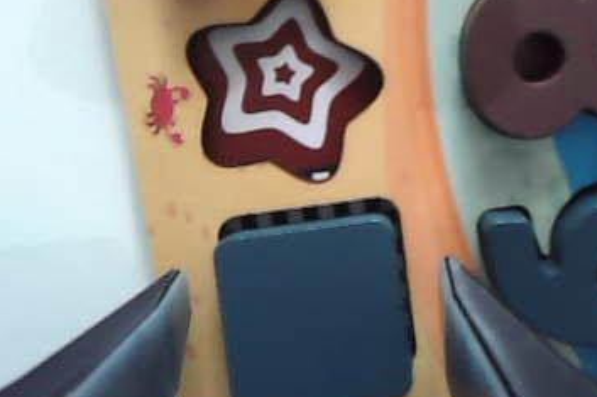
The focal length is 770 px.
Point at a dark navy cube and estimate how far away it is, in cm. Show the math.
Position in the image: (317, 313)
Edges: (220, 320), (407, 295)
Apparent span = √((407 − 220)² + (320 − 295)²) = 189 px
True span ≈ 3.4 cm
Distance from the camera = focal length × true span ÷ apparent span = 770 × 3.4 ÷ 189 = 13.9 cm
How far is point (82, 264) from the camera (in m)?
0.141
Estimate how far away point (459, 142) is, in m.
0.140
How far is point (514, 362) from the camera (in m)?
0.099
